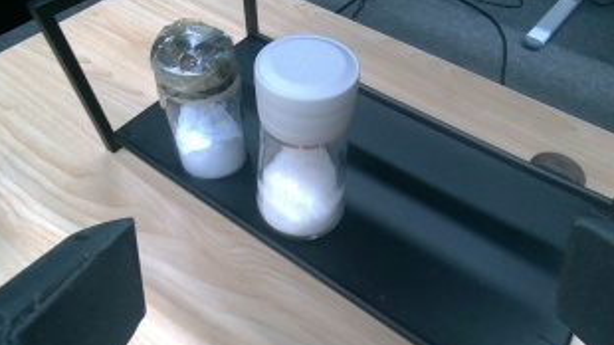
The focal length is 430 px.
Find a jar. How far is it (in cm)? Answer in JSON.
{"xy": [306, 64], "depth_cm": 23.3}
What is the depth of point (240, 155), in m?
0.36
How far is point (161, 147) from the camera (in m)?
0.38
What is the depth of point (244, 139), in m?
0.39
